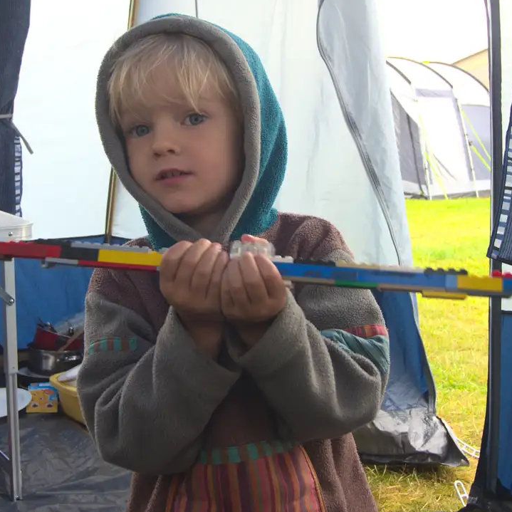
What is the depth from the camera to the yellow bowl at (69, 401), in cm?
294.3
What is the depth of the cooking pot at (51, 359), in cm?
331.8
